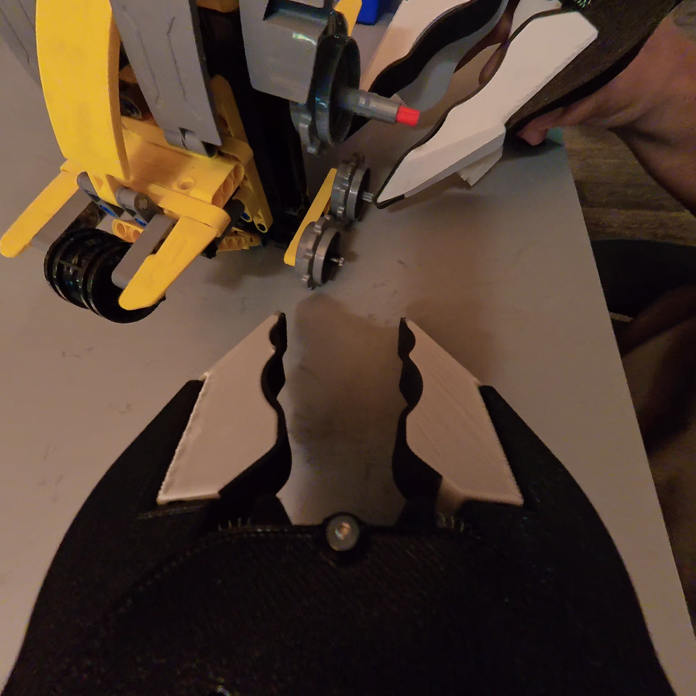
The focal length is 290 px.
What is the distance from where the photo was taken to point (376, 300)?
177 mm

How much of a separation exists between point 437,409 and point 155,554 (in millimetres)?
70

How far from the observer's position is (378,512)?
0.14 m

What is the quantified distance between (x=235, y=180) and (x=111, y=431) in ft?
0.45

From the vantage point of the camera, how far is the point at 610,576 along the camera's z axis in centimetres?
5.0

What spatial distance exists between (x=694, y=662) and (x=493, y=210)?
0.24 meters

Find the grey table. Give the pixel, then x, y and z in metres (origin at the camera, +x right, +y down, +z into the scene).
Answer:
[471, 301], at (0.075, -0.028, 0.179)

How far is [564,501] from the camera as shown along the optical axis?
0.06 meters

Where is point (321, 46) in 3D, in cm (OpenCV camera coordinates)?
(-0.8, -8.7, 8.4)

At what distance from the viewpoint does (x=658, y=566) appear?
0.14m

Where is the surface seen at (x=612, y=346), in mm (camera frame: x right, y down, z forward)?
(154, -1, 171)

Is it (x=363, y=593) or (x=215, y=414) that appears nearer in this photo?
(x=363, y=593)

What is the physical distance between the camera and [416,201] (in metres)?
0.20

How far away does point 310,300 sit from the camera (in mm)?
176

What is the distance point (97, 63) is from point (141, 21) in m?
0.02

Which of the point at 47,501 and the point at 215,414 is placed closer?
the point at 215,414

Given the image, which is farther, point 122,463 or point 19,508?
point 19,508

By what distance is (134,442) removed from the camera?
72mm
